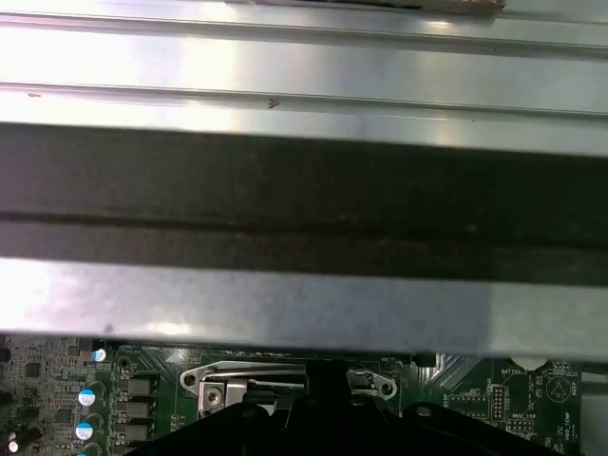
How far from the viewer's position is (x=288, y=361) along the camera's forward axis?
0.18 meters

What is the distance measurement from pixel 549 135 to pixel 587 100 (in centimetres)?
3.1

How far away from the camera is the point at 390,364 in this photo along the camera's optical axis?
7.11 inches

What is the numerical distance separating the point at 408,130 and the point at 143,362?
18.5cm

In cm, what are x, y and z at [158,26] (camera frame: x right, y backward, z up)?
(-8.2, -21.3, 11.8)

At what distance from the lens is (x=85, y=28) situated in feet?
0.69

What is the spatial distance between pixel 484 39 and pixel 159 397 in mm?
260

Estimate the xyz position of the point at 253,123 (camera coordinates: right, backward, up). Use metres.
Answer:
(-0.028, -0.215, 0.062)

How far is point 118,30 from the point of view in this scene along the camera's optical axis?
212 mm

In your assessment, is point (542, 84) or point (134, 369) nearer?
point (134, 369)

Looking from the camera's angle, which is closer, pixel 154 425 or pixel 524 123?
pixel 154 425

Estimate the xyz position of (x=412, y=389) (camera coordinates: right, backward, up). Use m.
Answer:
(0.053, -0.180, -0.075)

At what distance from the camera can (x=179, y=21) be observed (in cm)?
21.3

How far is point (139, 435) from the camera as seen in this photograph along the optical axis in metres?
0.17

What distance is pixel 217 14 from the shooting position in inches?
8.39

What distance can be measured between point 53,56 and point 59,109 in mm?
30

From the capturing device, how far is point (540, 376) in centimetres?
18.2

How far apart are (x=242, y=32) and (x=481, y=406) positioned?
234mm

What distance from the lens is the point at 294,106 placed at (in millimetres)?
216

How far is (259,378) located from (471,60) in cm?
21.0

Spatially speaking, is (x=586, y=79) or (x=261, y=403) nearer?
(x=261, y=403)
